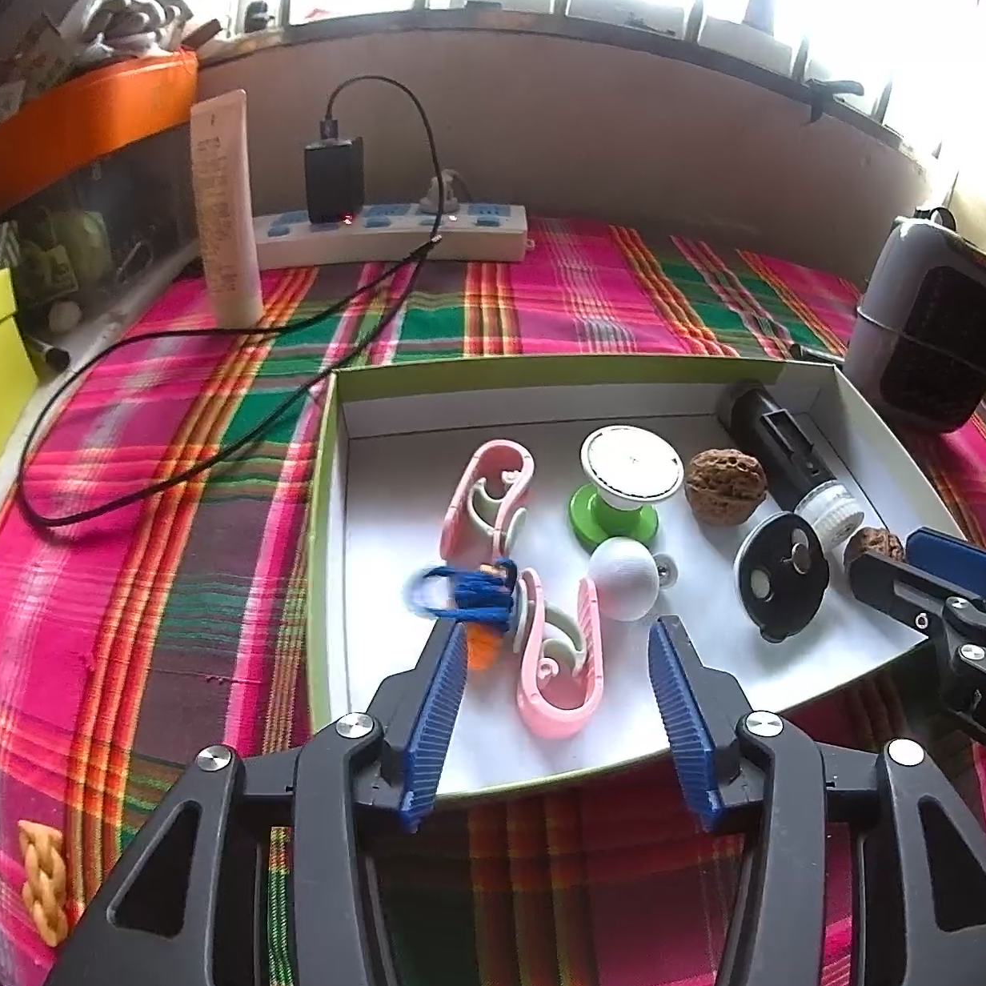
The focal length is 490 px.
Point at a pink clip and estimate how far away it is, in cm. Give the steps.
Location: (501, 467)
Edge pixels: (454, 493), (524, 516)
Apparent size = √((524 - 454)² + (516 - 493)²) = 74 px
True size ≈ 2.4 cm
Distance from the camera = focal length × true size / apparent size = 490 × 2.4 / 74 = 15.9 cm
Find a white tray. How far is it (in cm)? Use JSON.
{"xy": [394, 456], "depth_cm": 18.7}
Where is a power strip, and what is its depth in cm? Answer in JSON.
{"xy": [483, 229], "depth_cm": 31.3}
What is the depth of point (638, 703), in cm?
13.9
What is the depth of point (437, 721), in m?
0.086
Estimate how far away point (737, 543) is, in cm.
18.4
